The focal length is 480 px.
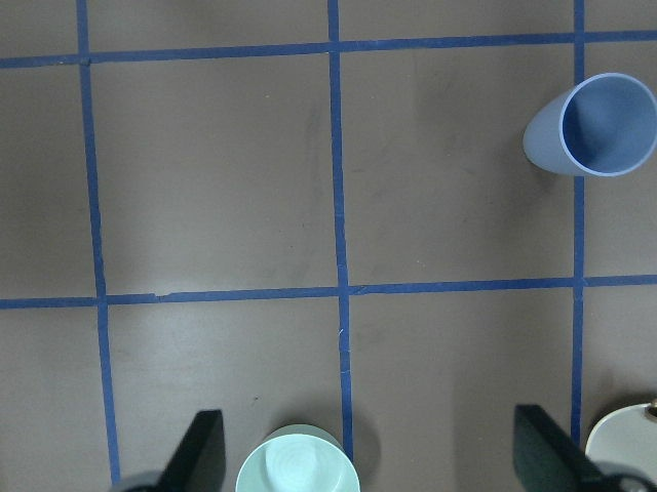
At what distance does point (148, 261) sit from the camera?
0.480 m

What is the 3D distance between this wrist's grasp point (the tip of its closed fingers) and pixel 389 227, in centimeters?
32.7

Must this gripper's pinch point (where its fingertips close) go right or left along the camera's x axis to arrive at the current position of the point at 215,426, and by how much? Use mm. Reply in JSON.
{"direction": "left", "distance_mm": 44}

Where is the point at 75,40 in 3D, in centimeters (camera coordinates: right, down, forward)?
(-24.6, -19.9, 45.9)

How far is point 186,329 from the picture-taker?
487 mm

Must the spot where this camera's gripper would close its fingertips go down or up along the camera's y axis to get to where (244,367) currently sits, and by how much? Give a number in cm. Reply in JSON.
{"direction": "down", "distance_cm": 6.7}

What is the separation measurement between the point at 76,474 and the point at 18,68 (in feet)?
1.374

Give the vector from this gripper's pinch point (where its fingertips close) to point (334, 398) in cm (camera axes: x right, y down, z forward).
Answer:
(-0.8, 10.0, 33.3)

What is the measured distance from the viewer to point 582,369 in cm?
48.8

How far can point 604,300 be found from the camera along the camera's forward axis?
1.579 feet

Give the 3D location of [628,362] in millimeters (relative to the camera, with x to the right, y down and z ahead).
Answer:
(306, 119, 487)

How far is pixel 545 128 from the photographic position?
15.70 inches

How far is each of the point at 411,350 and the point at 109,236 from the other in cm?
32.5

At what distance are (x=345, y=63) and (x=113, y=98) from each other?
228 millimetres

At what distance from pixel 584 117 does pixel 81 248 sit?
0.506 meters

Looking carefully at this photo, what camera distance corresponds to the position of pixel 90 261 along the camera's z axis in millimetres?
480

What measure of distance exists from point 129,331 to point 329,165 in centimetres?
26.4

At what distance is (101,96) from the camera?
18.26 inches

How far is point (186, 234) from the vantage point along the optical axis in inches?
18.78

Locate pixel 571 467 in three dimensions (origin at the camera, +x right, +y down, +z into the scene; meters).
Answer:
(0.056, 0.052, 0.111)

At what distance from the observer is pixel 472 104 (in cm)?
46.3

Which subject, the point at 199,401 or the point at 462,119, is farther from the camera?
the point at 199,401

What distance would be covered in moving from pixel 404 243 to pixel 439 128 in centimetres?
11.7
